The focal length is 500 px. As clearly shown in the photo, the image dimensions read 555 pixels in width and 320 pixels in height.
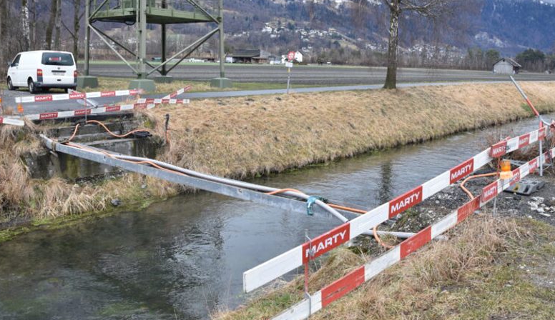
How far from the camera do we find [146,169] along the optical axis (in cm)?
972

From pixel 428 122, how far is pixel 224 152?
13686 millimetres

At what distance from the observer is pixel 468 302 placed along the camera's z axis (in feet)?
17.4

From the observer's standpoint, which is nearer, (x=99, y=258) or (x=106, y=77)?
(x=99, y=258)

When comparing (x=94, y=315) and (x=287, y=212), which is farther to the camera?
(x=287, y=212)

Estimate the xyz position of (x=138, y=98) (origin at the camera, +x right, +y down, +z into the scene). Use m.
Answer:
(-4.78, -2.14, 17.39)

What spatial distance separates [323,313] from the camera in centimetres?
553

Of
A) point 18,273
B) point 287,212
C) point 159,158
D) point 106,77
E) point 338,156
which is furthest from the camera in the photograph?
point 106,77

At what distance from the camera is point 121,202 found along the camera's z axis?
12580mm

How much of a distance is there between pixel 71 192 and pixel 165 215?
7.54 feet

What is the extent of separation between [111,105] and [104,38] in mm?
11004

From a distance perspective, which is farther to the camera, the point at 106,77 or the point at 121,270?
the point at 106,77

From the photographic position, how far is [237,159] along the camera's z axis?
15.6 metres

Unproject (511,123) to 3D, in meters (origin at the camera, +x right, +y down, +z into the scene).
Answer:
(15.31, -2.36, 31.81)

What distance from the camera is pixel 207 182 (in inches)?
338

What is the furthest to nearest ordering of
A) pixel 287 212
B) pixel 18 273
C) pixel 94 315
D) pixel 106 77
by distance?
pixel 106 77
pixel 287 212
pixel 18 273
pixel 94 315

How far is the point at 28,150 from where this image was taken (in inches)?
477

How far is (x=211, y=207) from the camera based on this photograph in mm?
12522

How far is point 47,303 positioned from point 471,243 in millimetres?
6238

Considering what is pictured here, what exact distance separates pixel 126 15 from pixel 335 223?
15.4 metres

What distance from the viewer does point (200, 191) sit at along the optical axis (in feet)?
45.5

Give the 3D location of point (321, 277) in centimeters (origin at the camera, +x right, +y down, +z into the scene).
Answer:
(65, 173, 742)

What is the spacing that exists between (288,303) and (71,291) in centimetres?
361
